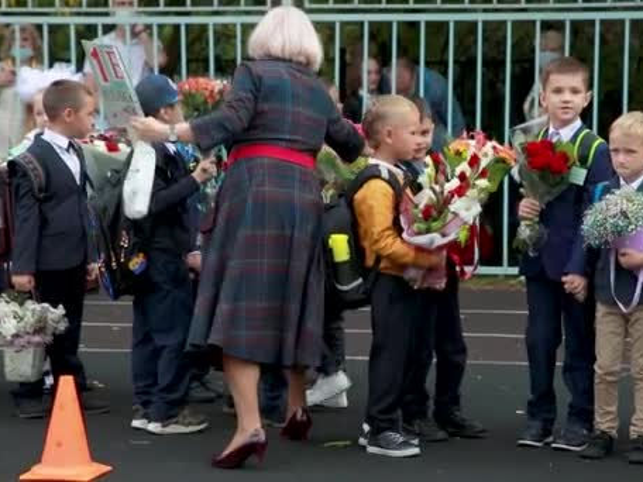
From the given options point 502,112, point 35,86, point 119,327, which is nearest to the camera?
point 35,86

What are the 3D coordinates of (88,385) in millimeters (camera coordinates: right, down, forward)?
(-1288, 798, 13670)

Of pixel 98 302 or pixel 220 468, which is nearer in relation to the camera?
pixel 220 468

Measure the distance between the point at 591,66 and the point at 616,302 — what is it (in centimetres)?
897

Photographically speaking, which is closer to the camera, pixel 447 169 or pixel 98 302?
pixel 447 169

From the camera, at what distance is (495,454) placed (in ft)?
37.6

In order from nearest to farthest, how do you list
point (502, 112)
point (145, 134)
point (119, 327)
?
point (145, 134) < point (119, 327) < point (502, 112)

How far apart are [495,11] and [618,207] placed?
29.9 feet

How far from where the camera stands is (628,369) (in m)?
14.4

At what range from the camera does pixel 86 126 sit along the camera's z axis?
12680 millimetres

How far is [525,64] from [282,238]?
31.1ft

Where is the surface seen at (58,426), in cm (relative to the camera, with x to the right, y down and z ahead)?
(-111, 78, 1041)

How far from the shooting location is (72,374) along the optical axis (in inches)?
513

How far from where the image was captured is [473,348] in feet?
51.9

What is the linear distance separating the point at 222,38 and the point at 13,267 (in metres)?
8.35

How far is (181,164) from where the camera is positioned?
11917 millimetres

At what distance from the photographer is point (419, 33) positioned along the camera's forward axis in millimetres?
20081

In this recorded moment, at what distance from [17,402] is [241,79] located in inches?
110

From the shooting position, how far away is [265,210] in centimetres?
1083

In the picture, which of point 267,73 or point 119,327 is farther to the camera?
point 119,327

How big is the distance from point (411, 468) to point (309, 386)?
1929 millimetres

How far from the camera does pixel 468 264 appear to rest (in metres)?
11.8

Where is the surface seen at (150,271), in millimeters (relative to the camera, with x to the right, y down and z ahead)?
(-829, 147, 11977)
